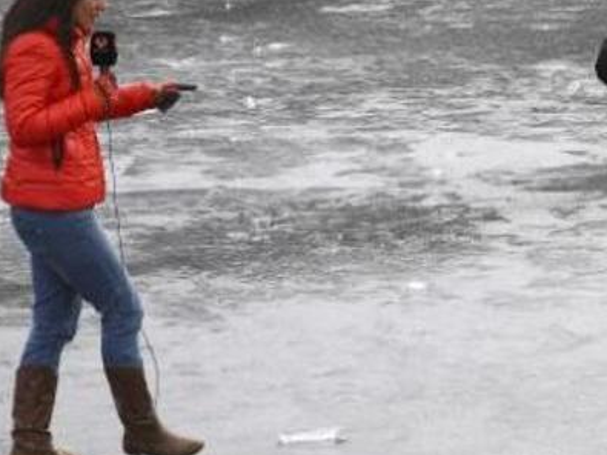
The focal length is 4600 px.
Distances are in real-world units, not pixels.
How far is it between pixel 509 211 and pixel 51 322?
244 inches

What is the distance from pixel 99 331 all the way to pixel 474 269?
193 centimetres

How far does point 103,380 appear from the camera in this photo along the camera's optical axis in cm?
1580

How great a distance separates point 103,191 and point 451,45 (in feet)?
42.0

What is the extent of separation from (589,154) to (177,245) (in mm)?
3326

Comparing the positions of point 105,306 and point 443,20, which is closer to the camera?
point 105,306

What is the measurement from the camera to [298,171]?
21328 mm

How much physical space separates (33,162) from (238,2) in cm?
1544

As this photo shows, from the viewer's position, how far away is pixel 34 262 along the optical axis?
45.8ft

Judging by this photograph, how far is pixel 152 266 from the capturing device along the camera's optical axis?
18570 mm

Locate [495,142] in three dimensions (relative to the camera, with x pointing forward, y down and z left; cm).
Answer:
(2231, -41, -93)

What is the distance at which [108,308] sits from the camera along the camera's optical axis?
1386cm

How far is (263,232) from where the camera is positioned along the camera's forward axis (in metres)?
19.5

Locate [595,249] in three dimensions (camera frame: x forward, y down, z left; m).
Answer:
(18.75, 0.09, -1.19)

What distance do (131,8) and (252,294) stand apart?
1079 centimetres

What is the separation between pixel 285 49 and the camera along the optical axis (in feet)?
86.4

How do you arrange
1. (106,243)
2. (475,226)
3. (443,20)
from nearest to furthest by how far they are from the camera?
(106,243), (475,226), (443,20)

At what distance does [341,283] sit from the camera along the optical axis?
18001 mm

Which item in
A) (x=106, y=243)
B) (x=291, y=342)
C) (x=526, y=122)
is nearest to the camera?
(x=106, y=243)

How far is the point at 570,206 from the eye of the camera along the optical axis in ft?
65.9

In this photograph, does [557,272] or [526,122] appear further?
[526,122]

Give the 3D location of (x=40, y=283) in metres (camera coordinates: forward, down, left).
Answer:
(14.09, 0.17, 0.80)

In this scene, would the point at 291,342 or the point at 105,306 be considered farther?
the point at 291,342
